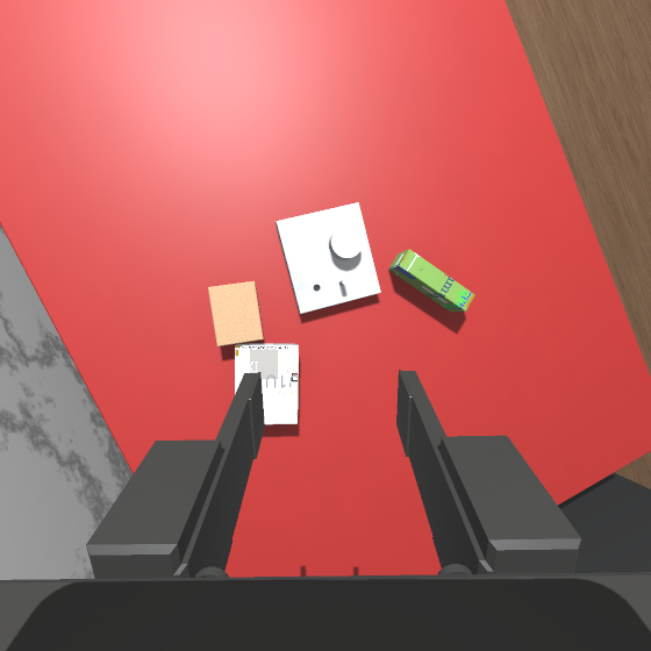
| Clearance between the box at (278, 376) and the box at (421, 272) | 13.1 cm |
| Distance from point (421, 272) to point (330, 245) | 9.8 cm |
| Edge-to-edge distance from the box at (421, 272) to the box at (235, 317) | 14.7 cm |
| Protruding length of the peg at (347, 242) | 1.7 cm |
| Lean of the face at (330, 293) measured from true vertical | 90 deg |
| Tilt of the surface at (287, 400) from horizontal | 0 deg |
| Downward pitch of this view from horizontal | 81 deg |
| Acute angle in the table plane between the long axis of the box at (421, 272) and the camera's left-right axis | 33 deg |
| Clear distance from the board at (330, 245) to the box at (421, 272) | 1.9 cm |
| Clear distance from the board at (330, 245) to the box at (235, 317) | 3.7 cm |
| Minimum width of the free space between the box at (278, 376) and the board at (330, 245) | 3.2 cm |
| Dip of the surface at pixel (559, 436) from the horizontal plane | 0 deg |
